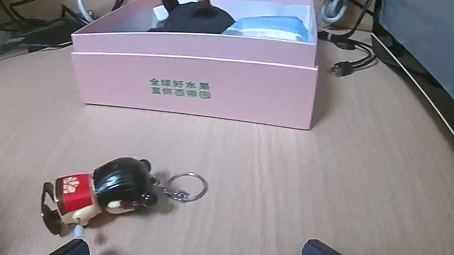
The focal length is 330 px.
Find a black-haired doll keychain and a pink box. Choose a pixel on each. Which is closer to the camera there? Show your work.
Black-haired doll keychain: pixel (123, 186), depth ≈ 16.7 cm
Pink box: pixel (239, 78), depth ≈ 22.2 cm
Depths: 16.7 < 22.2
Closer: black-haired doll keychain
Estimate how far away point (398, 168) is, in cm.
19.6
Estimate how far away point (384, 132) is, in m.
0.227
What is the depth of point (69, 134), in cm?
24.9
